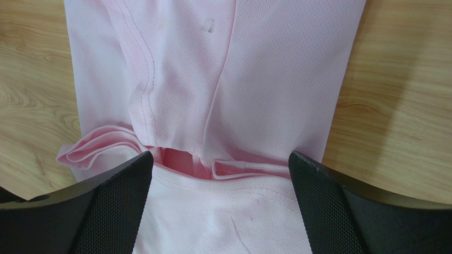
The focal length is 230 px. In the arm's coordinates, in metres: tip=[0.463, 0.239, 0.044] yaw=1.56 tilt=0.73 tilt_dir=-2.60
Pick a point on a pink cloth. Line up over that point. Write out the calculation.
Pink cloth: at (209, 75)
Spot straight below the gripper: (232, 144)
Offset right in the picture ≈ -0.016 m
Offset up in the picture ≈ 0.049 m
Picture right, in the arm's axes = (cos(yaw), sin(yaw)) = (cos(1.56), sin(1.56)) = (0.011, 1.000)
Picture up, in the arm's axes = (-sin(yaw), cos(yaw)) = (-1.000, 0.011)
Move = offset right × picture right + offset up × picture up = -0.016 × (0.011, 1.000) + 0.049 × (-1.000, 0.011) = (-0.049, -0.015) m
New position = tip + move = (0.463, 0.239) + (-0.049, -0.015) = (0.414, 0.224) m
Length of the move = √((-0.049)² + (-0.015)²) = 0.051 m
Lined up before moving (within 0.02 m)? 0.051 ≥ 0.02, so no
